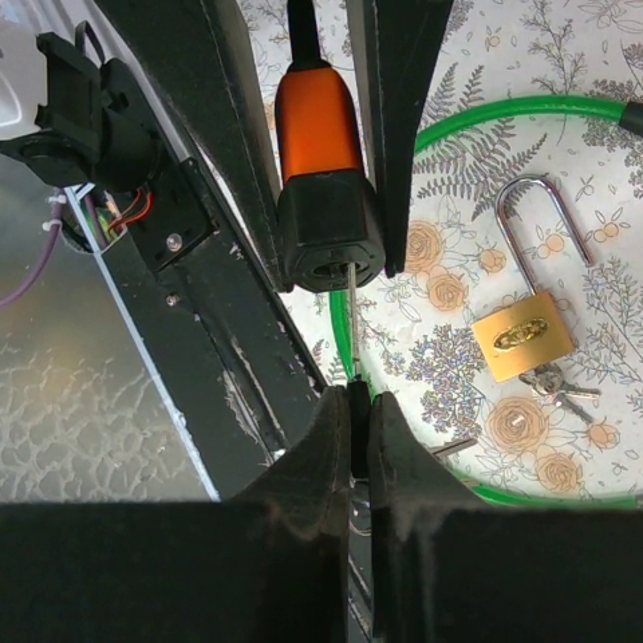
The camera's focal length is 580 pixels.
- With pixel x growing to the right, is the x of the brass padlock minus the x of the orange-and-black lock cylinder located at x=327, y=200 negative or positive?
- positive
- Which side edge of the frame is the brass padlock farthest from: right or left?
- left
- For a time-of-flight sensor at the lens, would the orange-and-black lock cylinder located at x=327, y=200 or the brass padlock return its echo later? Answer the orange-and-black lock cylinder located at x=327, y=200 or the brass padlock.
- the brass padlock
